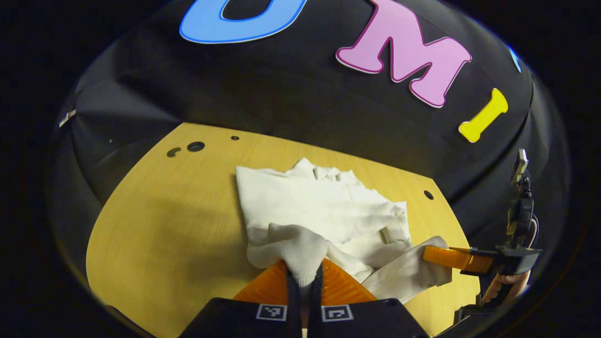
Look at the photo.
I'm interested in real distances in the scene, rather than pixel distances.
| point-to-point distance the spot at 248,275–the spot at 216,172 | 11.0 inches |
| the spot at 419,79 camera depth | 12.3 inches |
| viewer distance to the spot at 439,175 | 24.8 inches |
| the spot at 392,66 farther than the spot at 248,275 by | 3.3 inches |
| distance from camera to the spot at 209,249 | 9.4 inches |
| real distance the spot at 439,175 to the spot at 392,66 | 24.4 inches |
